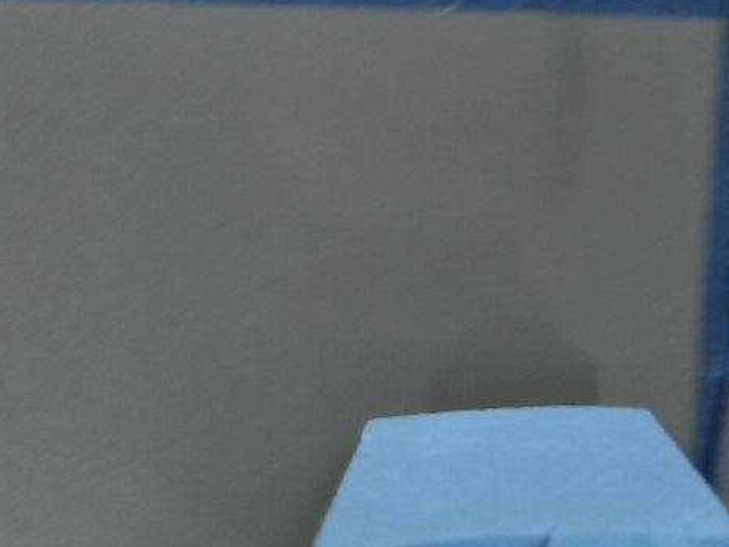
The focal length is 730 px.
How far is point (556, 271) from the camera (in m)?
0.177
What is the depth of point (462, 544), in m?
0.116
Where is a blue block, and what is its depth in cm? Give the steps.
Location: (532, 503)
Opposite edges: (334, 502), (718, 502)
Apparent size = 718 − 334 = 384 px
Physical size ≈ 6.6 cm
Distance from the camera = focal length × physical size ÷ apparent size = 730 × 6.6 ÷ 384 = 12.5 cm
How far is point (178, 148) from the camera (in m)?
0.178
